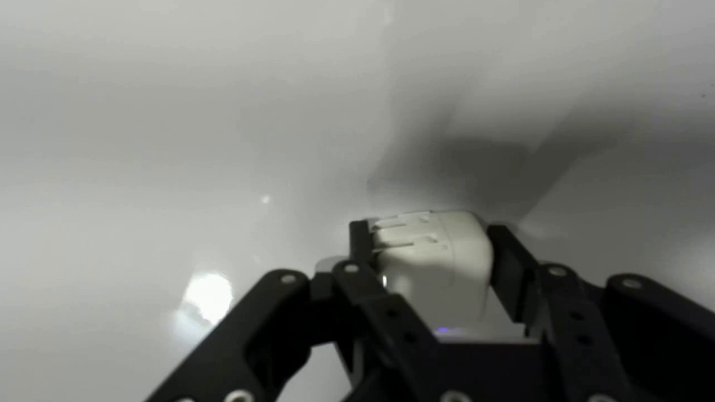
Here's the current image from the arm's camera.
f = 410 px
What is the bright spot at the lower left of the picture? It is a light reflecting off the shiny surface.
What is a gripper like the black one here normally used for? It is used for grasping and holding objects.
Is the spot at pixel (113, 360) farther from the camera than the charger plug at (428, 268), or is it the other way around? spot at pixel (113, 360)
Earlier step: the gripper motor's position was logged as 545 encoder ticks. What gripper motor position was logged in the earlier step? The logged position was 545 encoder ticks.
How far is the spot at pixel (351, 135) from me, looking through this camera? I need it in mm. Roughly is fine. 158
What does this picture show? A black robotic gripper holds a small white object with rounded edges over a shiny, pale surface.
From the camera, how far is the spot at pixel (483, 163)? I need it in mm. Roughly is fine. 164
